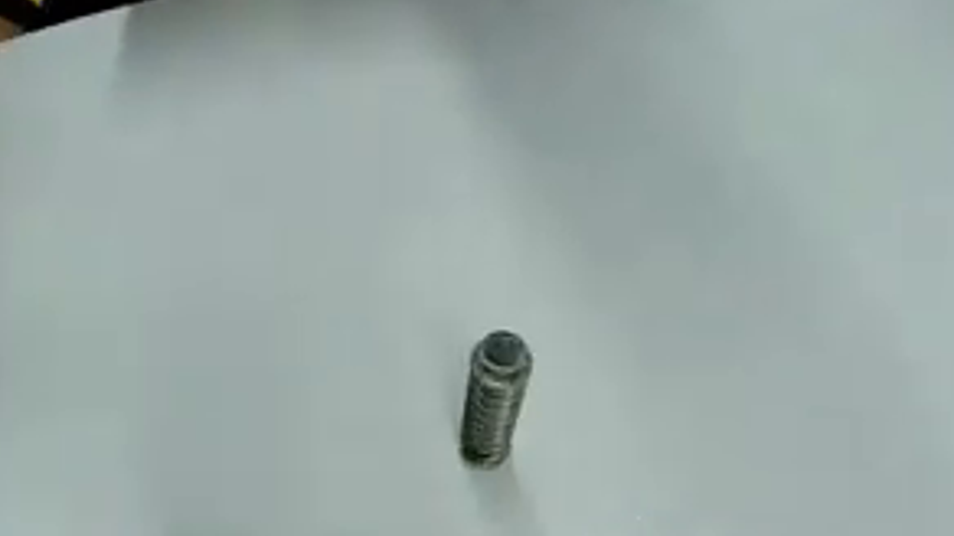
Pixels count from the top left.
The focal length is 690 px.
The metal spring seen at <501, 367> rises 6 centimetres from the table.
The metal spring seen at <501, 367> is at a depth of 17 centimetres.
